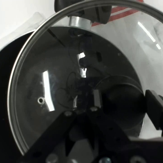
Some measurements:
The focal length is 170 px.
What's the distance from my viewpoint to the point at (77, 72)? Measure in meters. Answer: about 0.217 meters
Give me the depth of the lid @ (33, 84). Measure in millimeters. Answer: about 215 millimeters
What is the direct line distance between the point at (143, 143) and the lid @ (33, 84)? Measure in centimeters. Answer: about 16.0 centimeters
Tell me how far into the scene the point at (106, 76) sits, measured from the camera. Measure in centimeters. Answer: about 21.7 centimeters
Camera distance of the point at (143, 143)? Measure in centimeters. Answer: about 9.2 centimeters
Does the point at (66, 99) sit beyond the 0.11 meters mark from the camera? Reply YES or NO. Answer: YES
